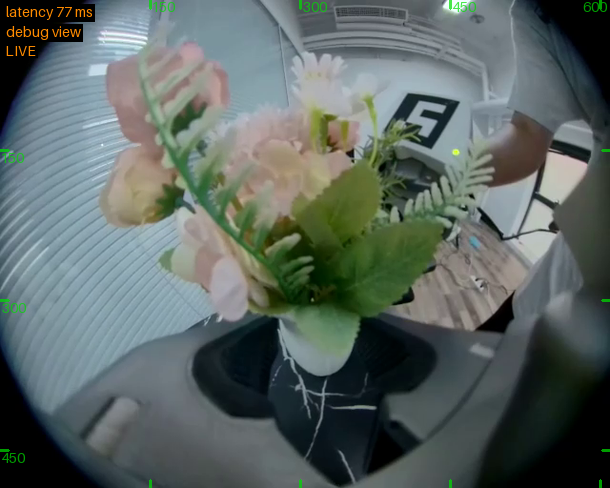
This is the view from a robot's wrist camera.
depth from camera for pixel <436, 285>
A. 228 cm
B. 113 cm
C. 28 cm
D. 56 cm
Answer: B.
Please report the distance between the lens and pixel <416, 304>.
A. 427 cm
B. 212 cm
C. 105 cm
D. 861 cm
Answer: C.
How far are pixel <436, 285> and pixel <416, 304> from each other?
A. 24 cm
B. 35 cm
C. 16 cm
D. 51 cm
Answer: B.
